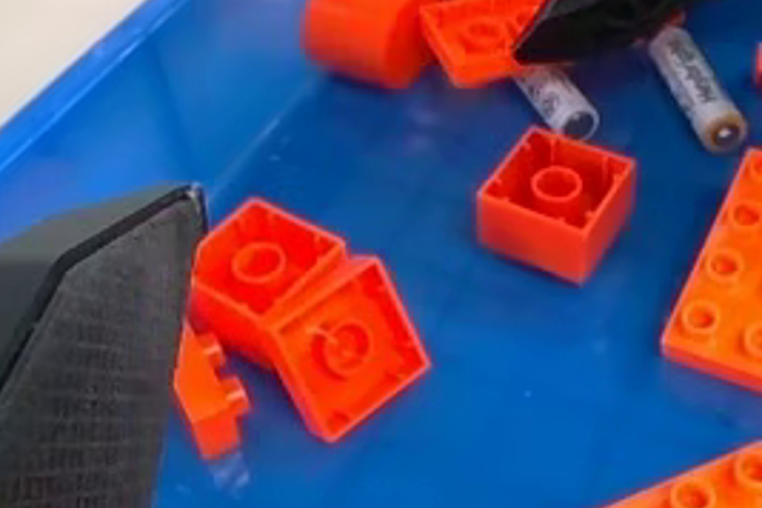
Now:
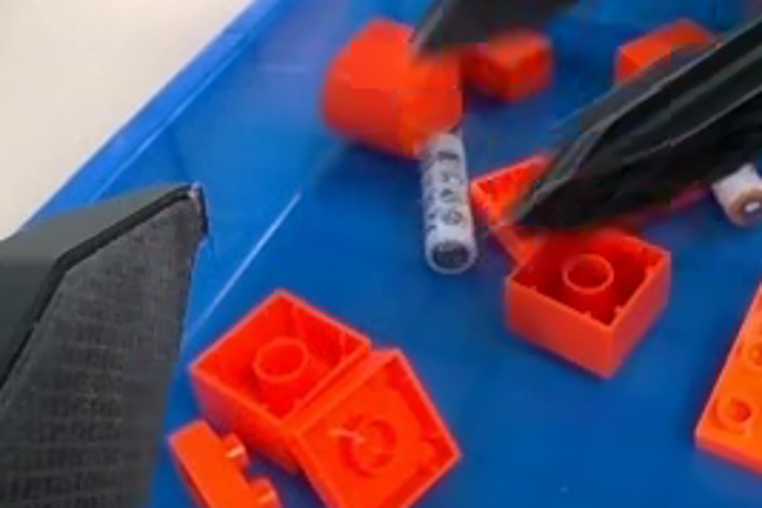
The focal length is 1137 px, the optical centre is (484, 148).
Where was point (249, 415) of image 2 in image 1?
[226, 312]
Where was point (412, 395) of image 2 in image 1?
[386, 303]
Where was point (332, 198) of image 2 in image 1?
[311, 113]
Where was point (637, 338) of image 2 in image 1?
[606, 245]
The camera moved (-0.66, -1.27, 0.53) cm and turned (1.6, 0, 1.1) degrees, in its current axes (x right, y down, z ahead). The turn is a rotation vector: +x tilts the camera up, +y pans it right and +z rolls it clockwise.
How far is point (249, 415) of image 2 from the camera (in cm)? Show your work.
Same point in image 1: (226, 312)
Lens distortion: small
With the camera's turn undone = (226, 312) rotated by (-1.6, 0, -1.1) degrees = (228, 350)
Disparity in y = 350 - 415 = -65 px
Pixels from centre = 350 - 148 = 202 px
Depth = (focal length · move down - pixels from centre · move ahead) / disparity = (1137 · (-1.27) - 202 · 0.53) / (-65) = (-1443.99 - 107.06) / (-65) = -1551.05 / (-65) = 23.9 cm
